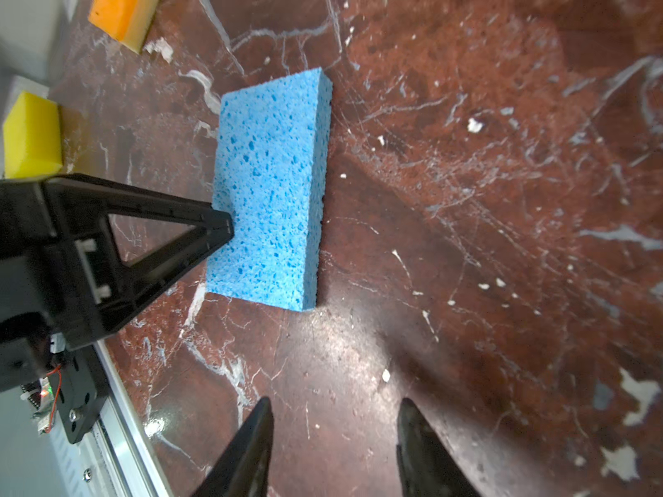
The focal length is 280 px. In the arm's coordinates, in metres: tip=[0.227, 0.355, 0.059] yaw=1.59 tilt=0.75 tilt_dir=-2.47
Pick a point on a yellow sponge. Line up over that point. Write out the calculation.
Yellow sponge: pixel (32, 138)
Spot straight below the gripper: (377, 371)
Gap right in the image: about -0.384 m
Gap up in the image: about 0.192 m
Image right, in the arm's axes = (cos(yaw), sin(yaw)) = (cos(1.59), sin(1.59)) = (-0.019, 1.000)
Image up, in the arm's axes = (-sin(yaw), cos(yaw)) = (-1.000, -0.019)
Move = gap right * image right + gap up * image up = -0.384 * (-0.019, 1.000) + 0.192 * (-1.000, -0.019) = (-0.185, -0.388) m
Target = tip + move = (0.227, 0.355) + (-0.185, -0.388) = (0.042, -0.033) m
Length of the move = sqrt((-0.185)^2 + (-0.388)^2) = 0.430 m
Lined up already (within 0.02 m)? 0.430 >= 0.02, so no
